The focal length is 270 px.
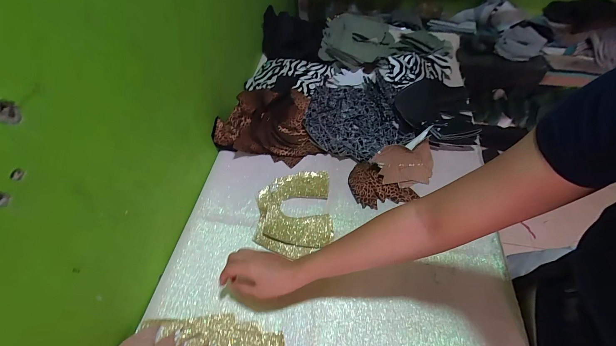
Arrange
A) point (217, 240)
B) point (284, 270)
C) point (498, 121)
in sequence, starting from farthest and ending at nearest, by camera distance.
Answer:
1. point (498, 121)
2. point (217, 240)
3. point (284, 270)

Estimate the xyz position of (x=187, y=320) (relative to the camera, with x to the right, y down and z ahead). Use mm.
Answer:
(-196, 240, 436)

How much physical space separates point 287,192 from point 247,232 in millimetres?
113

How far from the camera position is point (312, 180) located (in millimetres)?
586

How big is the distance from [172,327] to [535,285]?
56.9 centimetres

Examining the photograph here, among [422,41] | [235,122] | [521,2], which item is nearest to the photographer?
[235,122]

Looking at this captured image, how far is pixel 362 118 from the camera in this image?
676mm

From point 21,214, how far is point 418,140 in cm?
63.0

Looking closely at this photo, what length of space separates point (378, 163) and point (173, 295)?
45.7 cm

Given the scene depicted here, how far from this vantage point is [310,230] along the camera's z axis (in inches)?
20.46

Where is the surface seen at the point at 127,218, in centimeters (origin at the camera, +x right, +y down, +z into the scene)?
(-25.6, 6.4, 38.2)

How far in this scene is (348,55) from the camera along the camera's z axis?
80.5cm

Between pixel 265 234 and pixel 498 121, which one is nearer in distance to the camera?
pixel 265 234

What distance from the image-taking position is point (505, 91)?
1431mm

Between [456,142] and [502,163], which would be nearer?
[502,163]

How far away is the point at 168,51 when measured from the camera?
483 millimetres

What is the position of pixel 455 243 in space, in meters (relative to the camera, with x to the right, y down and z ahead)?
(0.177, 0.085, 0.322)

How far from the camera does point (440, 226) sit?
312 millimetres

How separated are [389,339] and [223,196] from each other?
0.405 metres

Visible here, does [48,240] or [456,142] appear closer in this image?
[48,240]

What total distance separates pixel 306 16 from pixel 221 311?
49.82 inches

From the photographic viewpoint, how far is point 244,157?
63.2 centimetres

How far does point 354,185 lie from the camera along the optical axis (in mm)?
570
